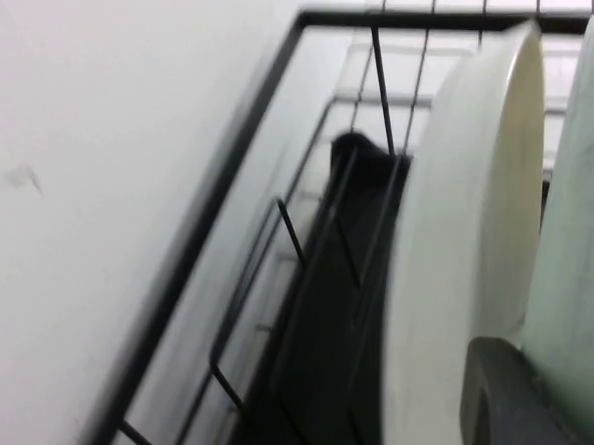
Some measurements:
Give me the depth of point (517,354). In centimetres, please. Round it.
10 centimetres
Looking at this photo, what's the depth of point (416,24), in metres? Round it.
0.31 metres
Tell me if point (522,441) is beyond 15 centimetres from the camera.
no
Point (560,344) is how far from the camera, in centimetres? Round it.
10 centimetres
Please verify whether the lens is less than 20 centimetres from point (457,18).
no
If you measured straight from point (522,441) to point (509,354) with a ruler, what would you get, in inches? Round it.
1 inch
